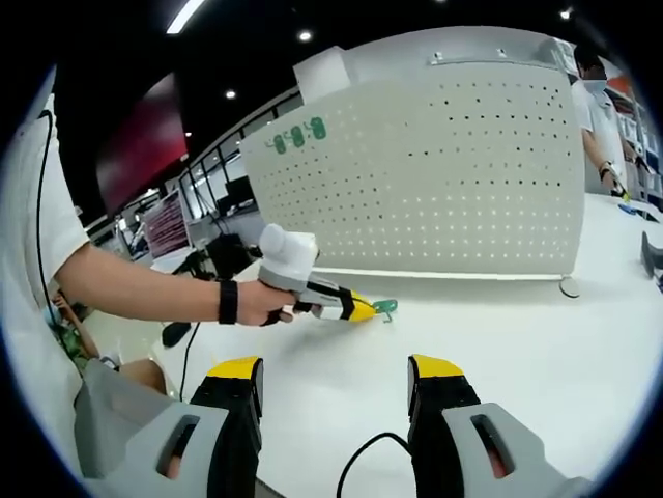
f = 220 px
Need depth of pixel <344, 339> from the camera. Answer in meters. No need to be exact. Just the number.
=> 0.32
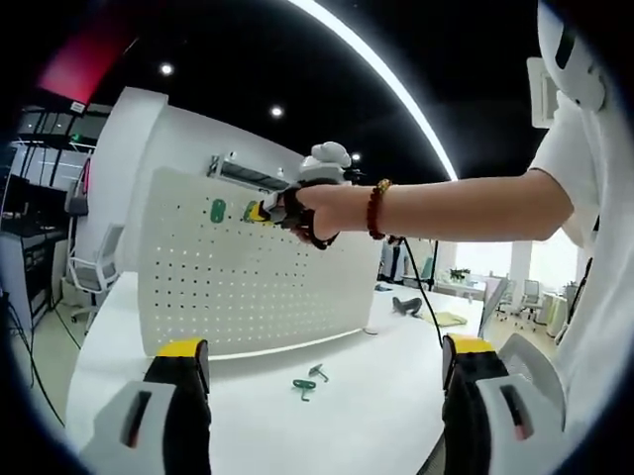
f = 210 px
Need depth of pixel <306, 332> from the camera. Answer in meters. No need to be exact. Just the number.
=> 0.54
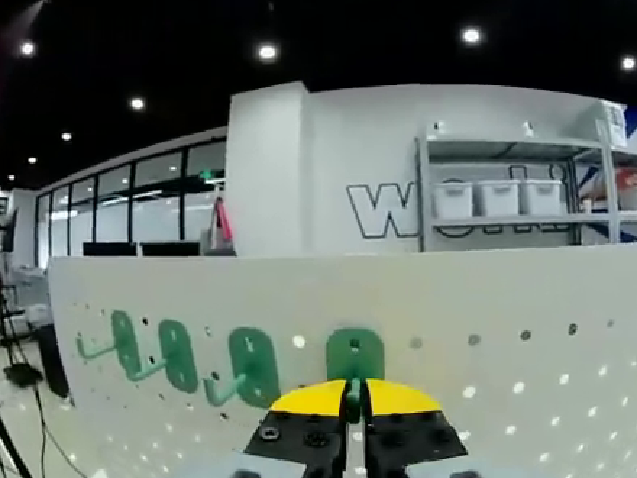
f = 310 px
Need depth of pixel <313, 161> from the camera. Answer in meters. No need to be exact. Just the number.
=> 2.70
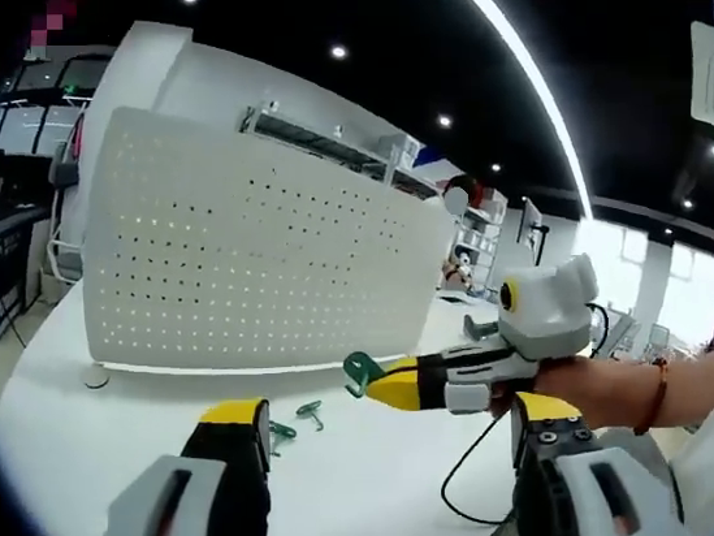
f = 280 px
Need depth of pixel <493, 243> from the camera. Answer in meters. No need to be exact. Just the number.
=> 4.62
